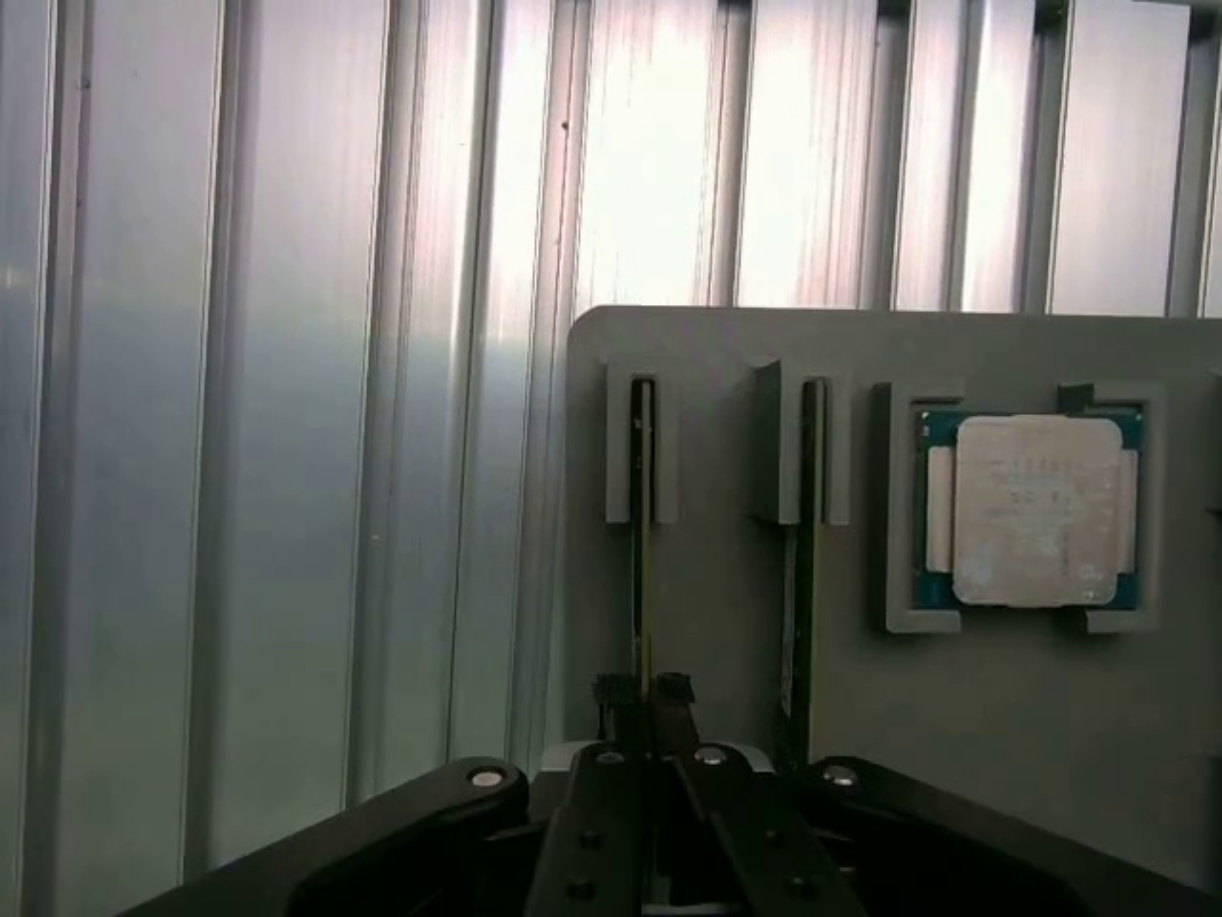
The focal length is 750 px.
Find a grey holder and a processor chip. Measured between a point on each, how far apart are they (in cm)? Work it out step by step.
Grey holder: pixel (726, 383), depth ~ 17.8 cm
Processor chip: pixel (1032, 509), depth ~ 16.8 cm
Gap across the image ~ 7.3 cm
Depth gap = 17.8 - 16.8 = 1.0 cm
Distance = sqrt(gap across the image**2 + depth gap**2) = sqrt(7.3**2 + 1.0**2) = 7.4 cm
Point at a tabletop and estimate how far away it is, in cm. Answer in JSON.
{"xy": [289, 383], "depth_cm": 18.2}
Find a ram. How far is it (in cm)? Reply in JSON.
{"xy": [644, 537], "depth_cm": 15.7}
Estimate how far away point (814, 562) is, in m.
0.15
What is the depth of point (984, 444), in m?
0.17
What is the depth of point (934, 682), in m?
0.18
